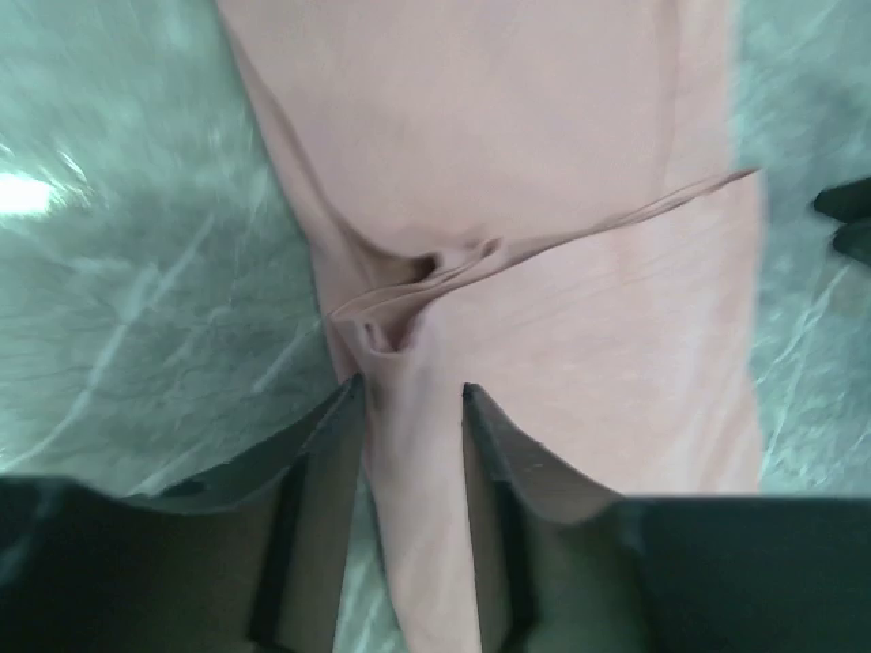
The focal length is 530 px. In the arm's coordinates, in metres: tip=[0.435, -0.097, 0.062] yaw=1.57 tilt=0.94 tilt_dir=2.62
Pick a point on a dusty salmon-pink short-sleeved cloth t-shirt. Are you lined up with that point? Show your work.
Dusty salmon-pink short-sleeved cloth t-shirt: at (527, 216)
Where the gripper would land if lowered vertically: (339, 366)
Gap right in the image ~ 0.085 m
Gap up in the image ~ 0.058 m
Image right, in the arm's axes = (cos(yaw), sin(yaw)) = (cos(1.57), sin(1.57)) = (0.001, 1.000)
Image up, in the arm's axes = (-sin(yaw), cos(yaw)) = (-1.000, 0.001)
Move = gap right * image right + gap up * image up = 0.085 * (0.001, 1.000) + 0.058 * (-1.000, 0.001) = (-0.058, 0.085) m
New position = tip + move = (0.435, -0.097) + (-0.058, 0.085) = (0.377, -0.012) m
Distance to move = sqrt((-0.058)**2 + 0.085**2) = 0.103 m
Lined up (within 0.02 m)? 0.103 >= 0.02, so no
